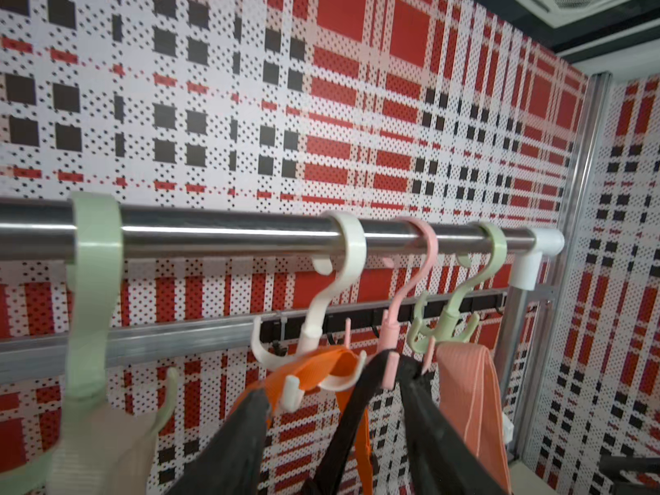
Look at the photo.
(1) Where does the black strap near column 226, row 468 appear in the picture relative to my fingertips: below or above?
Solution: below
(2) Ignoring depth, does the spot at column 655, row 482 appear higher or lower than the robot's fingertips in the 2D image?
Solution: lower
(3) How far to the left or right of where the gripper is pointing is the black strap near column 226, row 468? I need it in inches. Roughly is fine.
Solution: left 1
